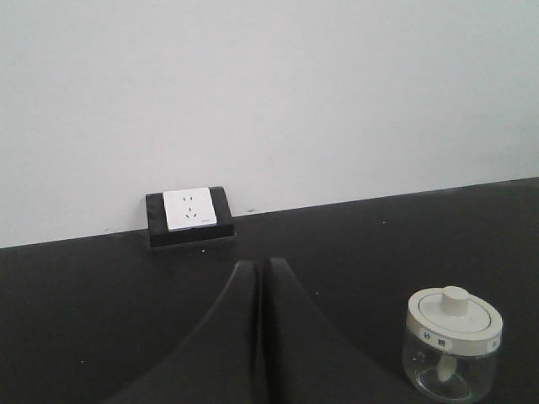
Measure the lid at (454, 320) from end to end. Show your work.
Actual span ≈ 6.0 cm
Edge pixels: (450, 354), (458, 288)
Span in the image = √((458 − 450)² + (354 − 288)²) = 66 px
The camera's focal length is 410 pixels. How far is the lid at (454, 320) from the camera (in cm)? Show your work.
Distance from the camera = focal length × actual span ÷ span in the image = 410 × 6.0 ÷ 66 = 37.3 cm
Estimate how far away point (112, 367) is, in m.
0.439
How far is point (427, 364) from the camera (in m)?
0.379
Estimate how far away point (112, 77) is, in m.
0.701
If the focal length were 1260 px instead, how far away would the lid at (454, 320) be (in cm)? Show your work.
Distance from the camera = focal length × actual span ÷ span in the image = 1260 × 6.0 ÷ 66 = 114.5 cm
